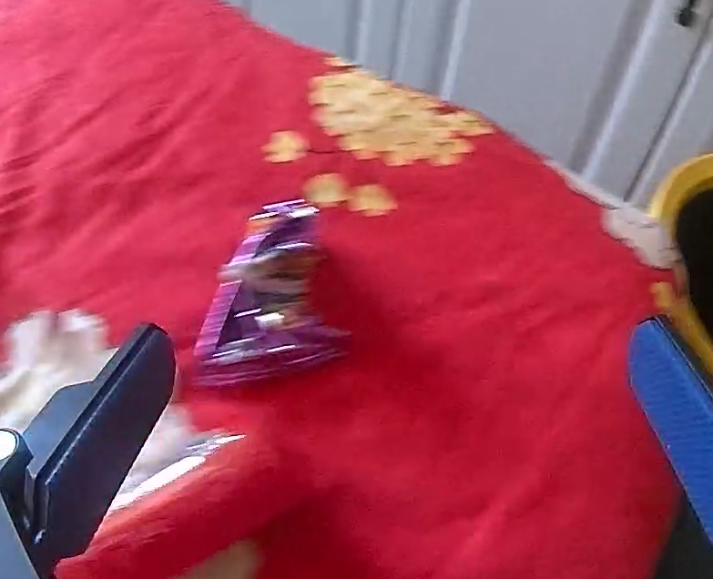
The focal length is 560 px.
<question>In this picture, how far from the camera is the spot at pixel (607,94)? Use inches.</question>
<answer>24.4</answer>
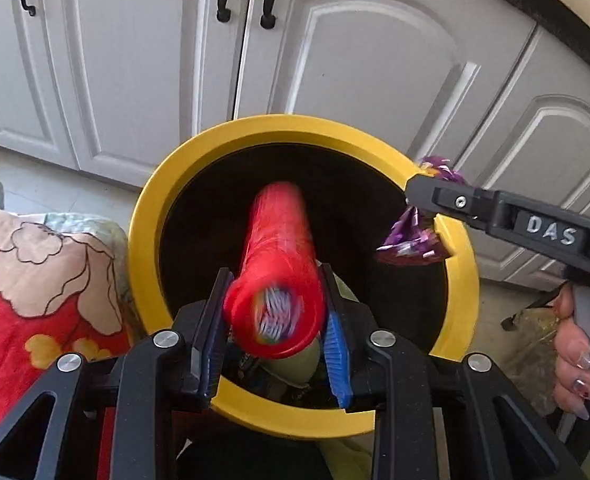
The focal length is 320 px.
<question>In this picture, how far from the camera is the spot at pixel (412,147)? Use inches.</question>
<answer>20.0</answer>
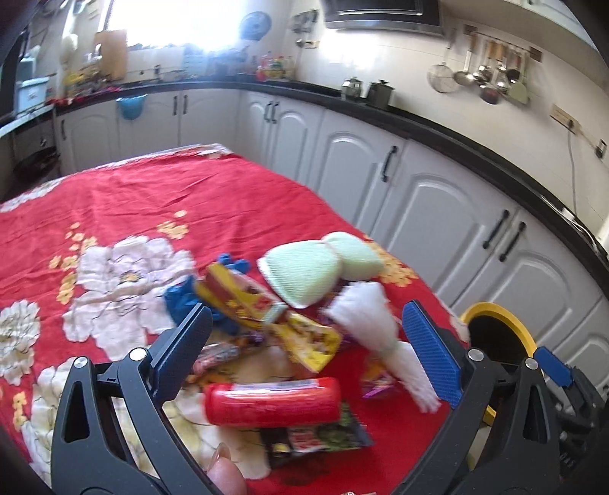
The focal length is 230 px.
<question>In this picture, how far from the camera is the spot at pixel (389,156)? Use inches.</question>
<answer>26.9</answer>
